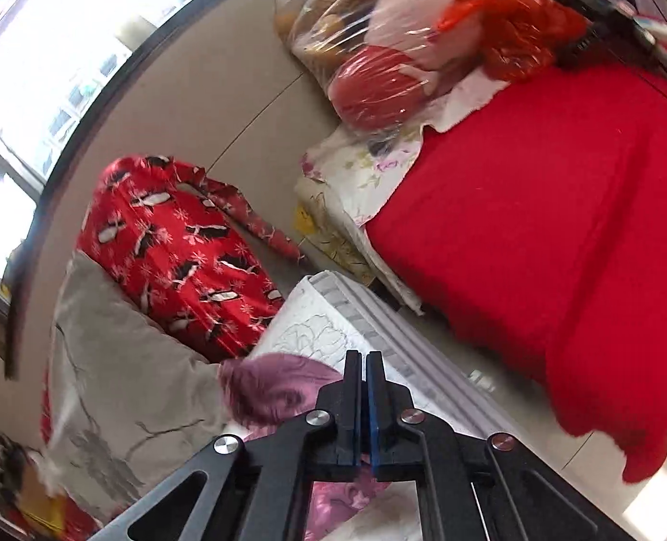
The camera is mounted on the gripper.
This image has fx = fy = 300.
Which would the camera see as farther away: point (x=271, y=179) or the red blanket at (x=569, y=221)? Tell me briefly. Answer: Point (x=271, y=179) is the more distant one.
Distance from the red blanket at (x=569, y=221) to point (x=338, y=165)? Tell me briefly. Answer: I get 36.4 centimeters.
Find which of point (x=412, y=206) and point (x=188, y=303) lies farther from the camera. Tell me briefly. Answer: Point (x=188, y=303) lies farther out.
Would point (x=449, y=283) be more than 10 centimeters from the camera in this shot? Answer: Yes
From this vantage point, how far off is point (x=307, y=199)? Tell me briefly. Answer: About 54.9 centimeters.
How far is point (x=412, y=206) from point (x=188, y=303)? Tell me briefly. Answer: Best guess: 30.5 centimeters.
